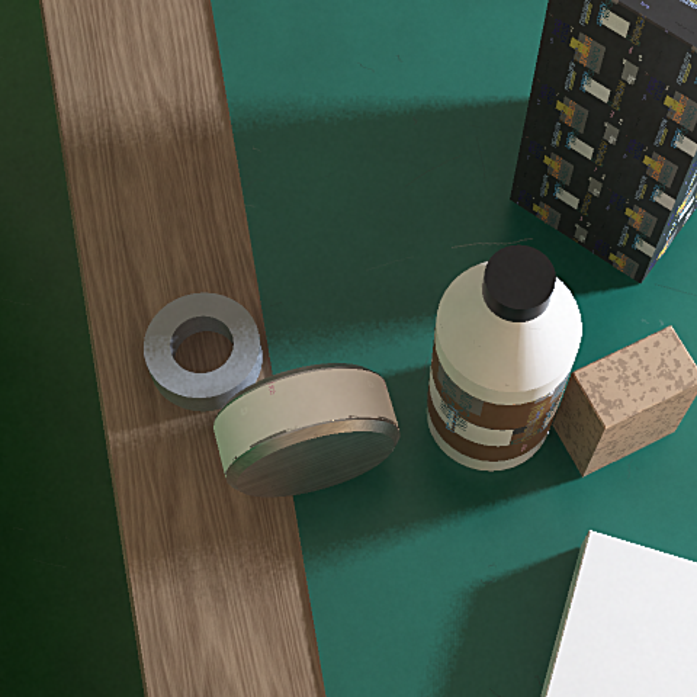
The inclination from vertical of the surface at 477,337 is 32°.
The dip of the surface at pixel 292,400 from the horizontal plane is 7°.
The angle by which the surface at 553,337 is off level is 58°.
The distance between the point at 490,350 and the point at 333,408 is 8.1 cm.
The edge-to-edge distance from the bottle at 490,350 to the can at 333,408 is 2.1 cm.
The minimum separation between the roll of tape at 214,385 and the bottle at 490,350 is 8.8 cm.
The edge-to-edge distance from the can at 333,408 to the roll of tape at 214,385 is 2.3 cm.
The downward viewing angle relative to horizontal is 67°.
